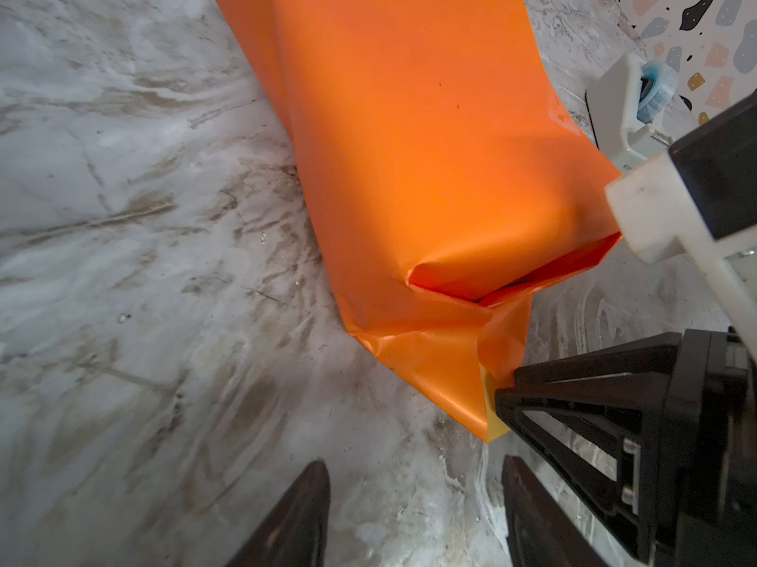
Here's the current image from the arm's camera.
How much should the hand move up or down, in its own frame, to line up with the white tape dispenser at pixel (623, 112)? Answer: The up/down move of the end effector in its own frame that lines it up with the white tape dispenser at pixel (623, 112) is 3.9 inches up.
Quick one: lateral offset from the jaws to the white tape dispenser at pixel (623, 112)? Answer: The horizontal offset in the image from the tool tip to the white tape dispenser at pixel (623, 112) is 7.8 inches right.
